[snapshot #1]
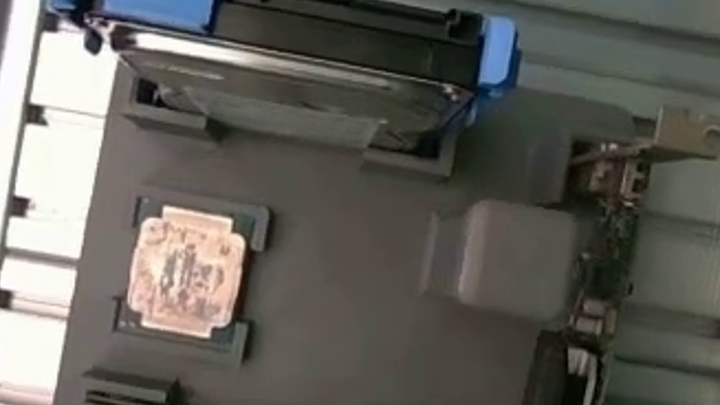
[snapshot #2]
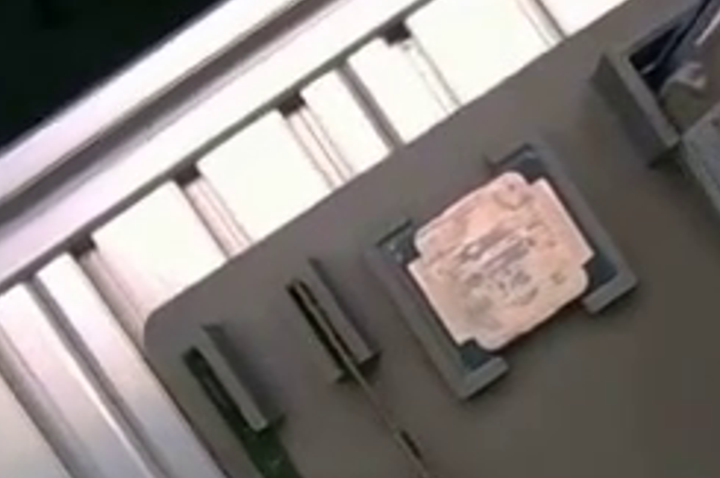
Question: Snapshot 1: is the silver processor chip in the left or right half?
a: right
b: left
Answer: b

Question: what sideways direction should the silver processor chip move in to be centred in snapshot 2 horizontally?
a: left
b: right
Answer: a

